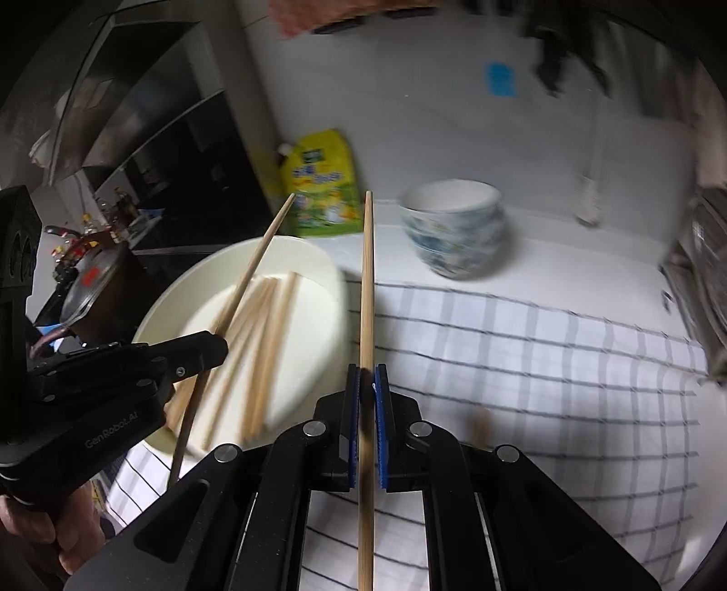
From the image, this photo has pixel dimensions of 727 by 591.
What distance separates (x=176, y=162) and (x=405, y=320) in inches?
20.00

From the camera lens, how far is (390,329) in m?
0.302

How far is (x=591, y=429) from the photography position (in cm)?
18.0

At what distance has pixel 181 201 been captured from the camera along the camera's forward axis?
1.538 ft

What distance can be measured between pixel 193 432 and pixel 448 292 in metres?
0.316

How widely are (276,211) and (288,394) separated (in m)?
0.306

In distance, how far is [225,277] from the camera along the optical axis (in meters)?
0.371

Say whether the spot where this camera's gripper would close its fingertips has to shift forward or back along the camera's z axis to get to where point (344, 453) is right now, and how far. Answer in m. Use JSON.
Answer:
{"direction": "back", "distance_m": 0.057}

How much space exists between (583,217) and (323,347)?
0.389m

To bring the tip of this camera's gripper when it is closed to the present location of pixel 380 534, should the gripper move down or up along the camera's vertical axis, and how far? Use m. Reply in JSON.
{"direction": "down", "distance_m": 0.145}

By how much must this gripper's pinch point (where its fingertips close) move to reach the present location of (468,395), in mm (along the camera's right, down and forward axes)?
(95, 43, 109)

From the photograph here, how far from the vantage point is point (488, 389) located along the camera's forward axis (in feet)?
0.778

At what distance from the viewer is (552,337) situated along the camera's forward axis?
0.240m

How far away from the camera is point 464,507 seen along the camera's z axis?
0.158ft

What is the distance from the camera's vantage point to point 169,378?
0.100 meters

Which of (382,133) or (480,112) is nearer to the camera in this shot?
(480,112)

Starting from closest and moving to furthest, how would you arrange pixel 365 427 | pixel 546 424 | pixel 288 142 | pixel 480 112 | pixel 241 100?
pixel 365 427 < pixel 546 424 < pixel 480 112 < pixel 241 100 < pixel 288 142

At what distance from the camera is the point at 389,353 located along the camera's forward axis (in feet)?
0.939

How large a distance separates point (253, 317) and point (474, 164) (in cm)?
35.7

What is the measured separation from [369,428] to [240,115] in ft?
1.385

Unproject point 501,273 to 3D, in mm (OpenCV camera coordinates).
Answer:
(177, -47, 331)

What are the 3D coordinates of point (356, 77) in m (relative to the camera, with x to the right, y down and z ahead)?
(-0.012, -0.317, 0.282)

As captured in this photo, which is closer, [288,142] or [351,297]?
[351,297]

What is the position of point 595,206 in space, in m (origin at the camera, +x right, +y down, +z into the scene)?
(0.317, -0.143, 0.268)

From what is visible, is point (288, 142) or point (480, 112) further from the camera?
point (288, 142)

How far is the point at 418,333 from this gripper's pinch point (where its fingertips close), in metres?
0.171

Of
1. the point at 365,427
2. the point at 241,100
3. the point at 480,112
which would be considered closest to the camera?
the point at 365,427
